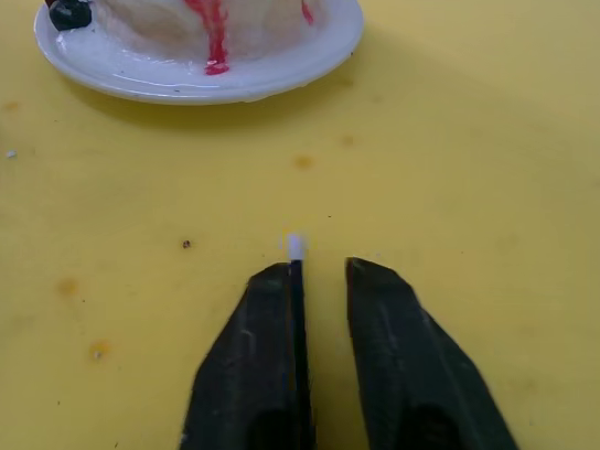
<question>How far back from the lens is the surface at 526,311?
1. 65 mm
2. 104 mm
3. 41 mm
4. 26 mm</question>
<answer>2</answer>
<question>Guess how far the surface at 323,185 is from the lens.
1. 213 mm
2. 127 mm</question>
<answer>2</answer>
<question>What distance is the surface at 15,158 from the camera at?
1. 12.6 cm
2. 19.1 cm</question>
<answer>1</answer>
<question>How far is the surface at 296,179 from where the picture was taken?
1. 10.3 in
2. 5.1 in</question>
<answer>2</answer>
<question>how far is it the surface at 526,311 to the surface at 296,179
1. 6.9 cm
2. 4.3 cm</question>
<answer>1</answer>
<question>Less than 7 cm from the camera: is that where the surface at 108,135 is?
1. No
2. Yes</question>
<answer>1</answer>
